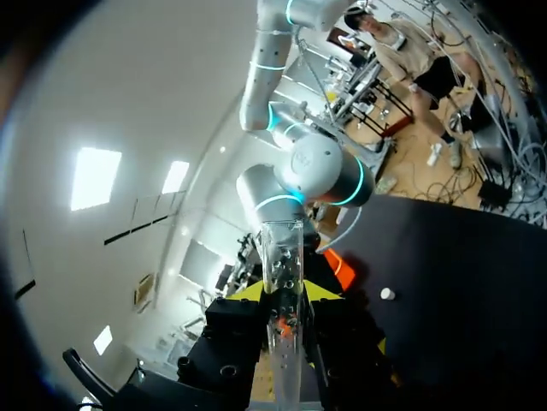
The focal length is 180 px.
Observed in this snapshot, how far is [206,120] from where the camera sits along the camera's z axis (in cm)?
270.4

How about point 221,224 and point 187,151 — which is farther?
point 221,224

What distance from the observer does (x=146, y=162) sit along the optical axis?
1.779 m

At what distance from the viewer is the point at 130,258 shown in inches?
85.75

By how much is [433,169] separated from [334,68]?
423.3 cm

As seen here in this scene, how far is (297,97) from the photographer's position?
4.872 meters

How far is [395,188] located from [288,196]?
1.687m

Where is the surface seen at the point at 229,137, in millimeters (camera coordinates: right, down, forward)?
(-1309, -1894, 4059)

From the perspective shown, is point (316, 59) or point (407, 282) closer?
point (407, 282)

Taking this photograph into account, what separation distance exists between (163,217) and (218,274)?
3224mm

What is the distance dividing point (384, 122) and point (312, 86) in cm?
362.5

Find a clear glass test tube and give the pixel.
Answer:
(284, 256)

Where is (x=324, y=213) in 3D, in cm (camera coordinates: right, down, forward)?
(52.6, -1.0, 225.8)

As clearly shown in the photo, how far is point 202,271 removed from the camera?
550.8 centimetres

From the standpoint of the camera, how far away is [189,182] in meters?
3.494

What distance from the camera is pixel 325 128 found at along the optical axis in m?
2.129

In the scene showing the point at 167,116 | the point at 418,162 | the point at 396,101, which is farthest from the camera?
the point at 396,101

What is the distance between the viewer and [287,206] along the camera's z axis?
11.11 inches
